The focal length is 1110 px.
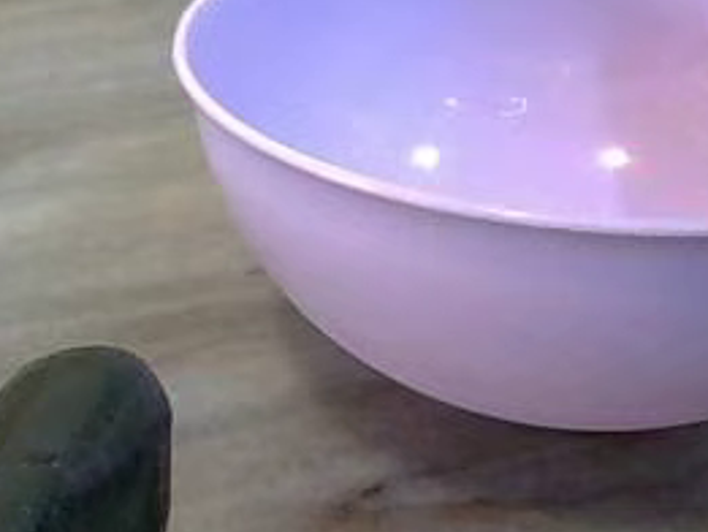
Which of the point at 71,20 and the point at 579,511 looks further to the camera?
the point at 71,20

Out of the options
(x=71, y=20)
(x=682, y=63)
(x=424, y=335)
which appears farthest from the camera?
(x=71, y=20)

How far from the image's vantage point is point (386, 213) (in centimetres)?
14.0

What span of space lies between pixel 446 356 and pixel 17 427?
82 mm

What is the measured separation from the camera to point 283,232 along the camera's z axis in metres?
0.16

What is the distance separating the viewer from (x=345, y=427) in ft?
0.63

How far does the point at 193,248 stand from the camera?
9.80 inches

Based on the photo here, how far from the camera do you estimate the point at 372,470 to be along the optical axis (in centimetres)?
18.3

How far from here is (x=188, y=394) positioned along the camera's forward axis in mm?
202

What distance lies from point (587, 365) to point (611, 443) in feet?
0.15

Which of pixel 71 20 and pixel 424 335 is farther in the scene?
pixel 71 20

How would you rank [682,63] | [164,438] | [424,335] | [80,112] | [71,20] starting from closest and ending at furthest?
[164,438], [424,335], [682,63], [80,112], [71,20]

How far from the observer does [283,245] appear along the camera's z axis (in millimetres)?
162

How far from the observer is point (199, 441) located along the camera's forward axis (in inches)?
7.51

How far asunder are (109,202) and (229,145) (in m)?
0.12

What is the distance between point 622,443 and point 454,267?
0.06 metres

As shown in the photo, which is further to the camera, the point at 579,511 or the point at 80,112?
the point at 80,112

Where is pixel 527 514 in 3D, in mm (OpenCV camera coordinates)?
(28, 40, 172)

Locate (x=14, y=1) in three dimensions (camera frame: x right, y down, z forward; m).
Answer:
(-0.120, -0.093, 0.406)

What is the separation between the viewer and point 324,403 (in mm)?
199

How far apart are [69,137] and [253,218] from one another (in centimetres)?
15.3

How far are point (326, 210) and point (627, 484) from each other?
72 millimetres

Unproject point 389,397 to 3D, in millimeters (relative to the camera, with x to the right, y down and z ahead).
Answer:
(7, 24, 199)
